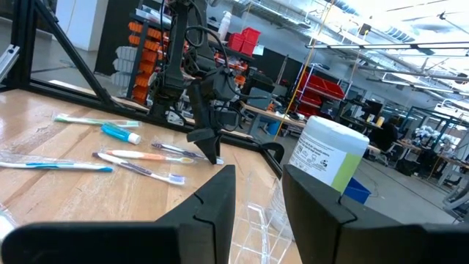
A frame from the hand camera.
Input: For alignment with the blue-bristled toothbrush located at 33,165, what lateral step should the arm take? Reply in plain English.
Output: Lining my fingers up with the blue-bristled toothbrush located at 33,165 takes a sideways move of 31.7 centimeters to the left.
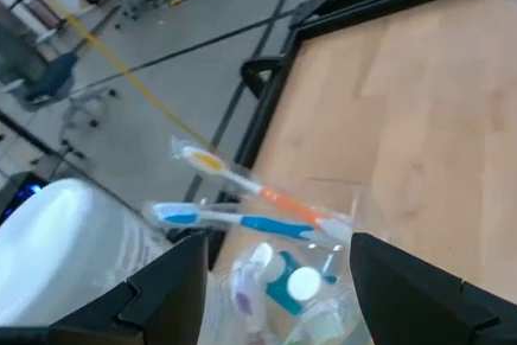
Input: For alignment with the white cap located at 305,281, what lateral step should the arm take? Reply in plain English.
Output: Lining my fingers up with the white cap located at 305,281 takes a sideways move of 3.0 centimeters to the right.
